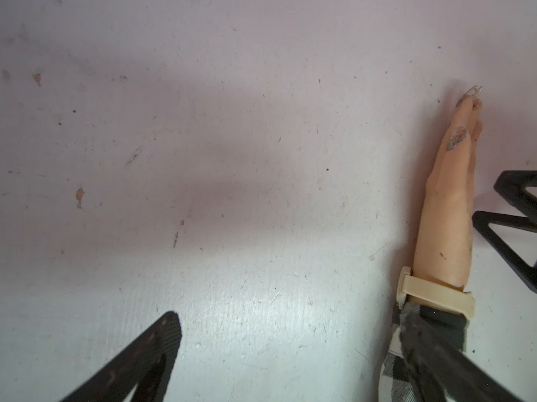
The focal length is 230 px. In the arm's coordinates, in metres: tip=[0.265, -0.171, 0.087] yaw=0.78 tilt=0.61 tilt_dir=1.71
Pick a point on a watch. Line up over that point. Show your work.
Watch: at (434, 294)
Where the gripper would land: (246, 273)
Offset right in the picture ≈ 0.140 m
Offset up in the picture ≈ -0.020 m
Picture right, in the arm's axes = (cos(yaw), sin(yaw)) = (cos(0.78), sin(0.78)) = (0.711, 0.703)
Picture up, in the arm's axes = (-sin(yaw), cos(yaw)) = (-0.703, 0.711)
Move = offset right × picture right + offset up × picture up = 0.140 × (0.711, 0.703) + (-0.020) × (-0.703, 0.711) = (0.114, 0.084) m
Target = tip + move = (0.265, -0.171) + (0.114, 0.084) = (0.379, -0.087) m
Length of the move = √(0.114² + 0.084²) = 0.142 m
Lined up before moving (within 0.02 m)? 0.142 ≥ 0.02, so no
